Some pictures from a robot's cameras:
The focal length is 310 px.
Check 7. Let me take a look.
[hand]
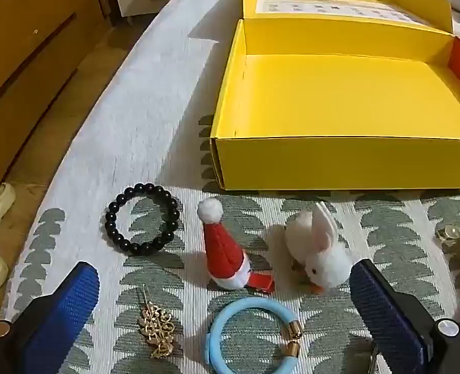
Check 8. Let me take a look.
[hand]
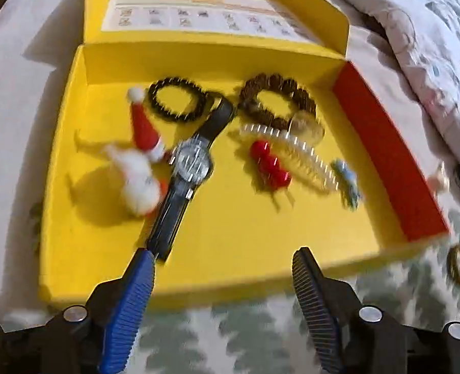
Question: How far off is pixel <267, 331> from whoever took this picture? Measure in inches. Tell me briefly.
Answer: Maybe 9.5in.

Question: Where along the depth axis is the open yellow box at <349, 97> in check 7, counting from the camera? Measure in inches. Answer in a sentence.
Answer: That's 12.9in.

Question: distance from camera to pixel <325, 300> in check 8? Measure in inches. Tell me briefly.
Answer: 3.4in, roughly.

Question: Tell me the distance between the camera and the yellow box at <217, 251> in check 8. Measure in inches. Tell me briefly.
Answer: 10.0in from the camera.

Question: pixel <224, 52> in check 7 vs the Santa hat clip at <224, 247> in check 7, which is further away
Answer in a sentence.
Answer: That's pixel <224, 52> in check 7.

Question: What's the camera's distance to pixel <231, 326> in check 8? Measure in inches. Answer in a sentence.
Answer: I'd estimate 9.4in.

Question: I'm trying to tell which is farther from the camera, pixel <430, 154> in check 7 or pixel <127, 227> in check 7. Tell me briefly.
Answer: Farther: pixel <127, 227> in check 7

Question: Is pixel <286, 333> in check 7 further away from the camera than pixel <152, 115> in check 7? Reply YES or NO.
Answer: NO.

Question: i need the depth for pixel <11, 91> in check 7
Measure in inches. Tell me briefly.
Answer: 30.1in or so.

